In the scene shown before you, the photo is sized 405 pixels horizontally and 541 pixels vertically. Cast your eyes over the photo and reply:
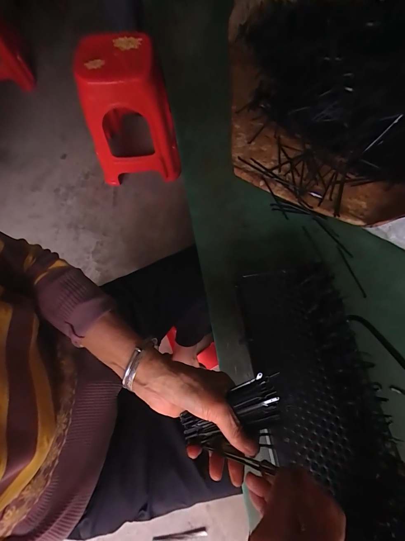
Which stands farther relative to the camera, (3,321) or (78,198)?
(78,198)

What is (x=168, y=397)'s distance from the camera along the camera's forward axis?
0.266 m

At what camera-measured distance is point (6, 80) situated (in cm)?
146.9

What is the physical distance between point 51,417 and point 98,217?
3.643ft

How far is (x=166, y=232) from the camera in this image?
120.3 centimetres

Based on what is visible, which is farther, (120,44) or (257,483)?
(120,44)

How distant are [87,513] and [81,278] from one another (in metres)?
0.344

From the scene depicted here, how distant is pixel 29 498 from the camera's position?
0.287 metres

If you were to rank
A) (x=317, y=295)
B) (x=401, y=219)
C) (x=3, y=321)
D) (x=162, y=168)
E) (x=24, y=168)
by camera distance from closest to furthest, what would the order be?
(x=3, y=321)
(x=317, y=295)
(x=401, y=219)
(x=162, y=168)
(x=24, y=168)

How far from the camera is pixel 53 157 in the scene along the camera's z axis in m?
1.411

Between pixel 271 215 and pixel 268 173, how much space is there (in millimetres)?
100

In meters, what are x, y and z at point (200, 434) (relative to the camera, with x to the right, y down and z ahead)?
(-0.002, 0.184, 0.288)

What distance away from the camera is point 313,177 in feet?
1.807

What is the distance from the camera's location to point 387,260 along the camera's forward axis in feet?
1.623

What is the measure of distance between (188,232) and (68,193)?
0.679m

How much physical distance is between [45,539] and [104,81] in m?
1.223

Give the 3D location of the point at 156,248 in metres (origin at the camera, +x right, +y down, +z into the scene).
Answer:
(-0.212, -0.102, 1.177)

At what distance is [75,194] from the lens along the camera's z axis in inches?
51.80

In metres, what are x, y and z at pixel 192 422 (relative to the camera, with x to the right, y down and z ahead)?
(-0.011, 0.171, 0.288)

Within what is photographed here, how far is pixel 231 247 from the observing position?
0.486m

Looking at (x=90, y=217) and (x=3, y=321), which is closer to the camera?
(x=3, y=321)

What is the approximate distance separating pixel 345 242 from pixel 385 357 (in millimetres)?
221

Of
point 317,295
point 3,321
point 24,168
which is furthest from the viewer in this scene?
point 24,168
